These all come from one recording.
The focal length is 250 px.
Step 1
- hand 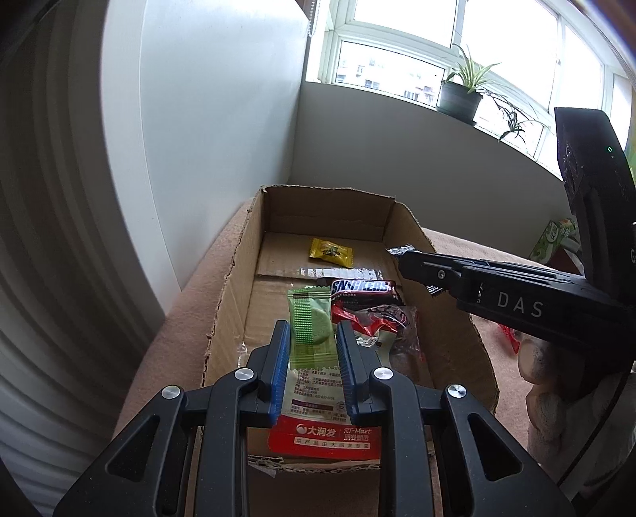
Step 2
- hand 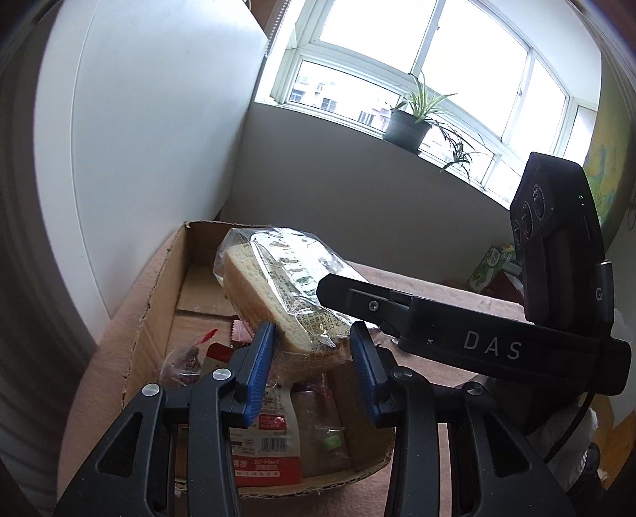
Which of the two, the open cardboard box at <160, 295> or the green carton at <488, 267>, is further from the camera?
The green carton.
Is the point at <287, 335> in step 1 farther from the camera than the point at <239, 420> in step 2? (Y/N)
Y.
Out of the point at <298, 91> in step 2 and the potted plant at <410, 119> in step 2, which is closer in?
The potted plant at <410, 119> in step 2.
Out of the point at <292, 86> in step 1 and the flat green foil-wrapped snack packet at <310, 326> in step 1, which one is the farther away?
The point at <292, 86> in step 1.
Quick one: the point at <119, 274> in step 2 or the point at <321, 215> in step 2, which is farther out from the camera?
The point at <321, 215> in step 2.
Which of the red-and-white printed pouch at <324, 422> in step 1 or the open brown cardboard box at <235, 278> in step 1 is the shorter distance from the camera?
The red-and-white printed pouch.
